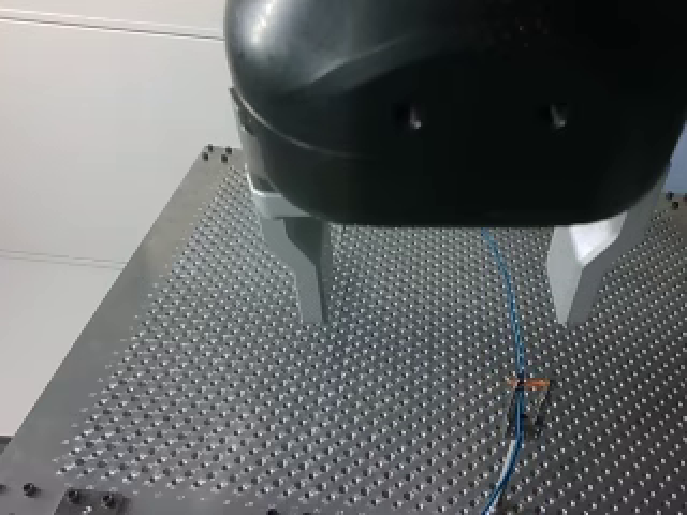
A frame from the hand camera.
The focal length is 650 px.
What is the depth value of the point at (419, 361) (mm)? about 729 millimetres
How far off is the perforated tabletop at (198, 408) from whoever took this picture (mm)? about 666 millimetres
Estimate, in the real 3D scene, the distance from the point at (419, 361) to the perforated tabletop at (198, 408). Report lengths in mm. about 242 millimetres
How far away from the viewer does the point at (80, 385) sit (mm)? about 689 millimetres
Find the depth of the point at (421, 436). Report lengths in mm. about 642 millimetres
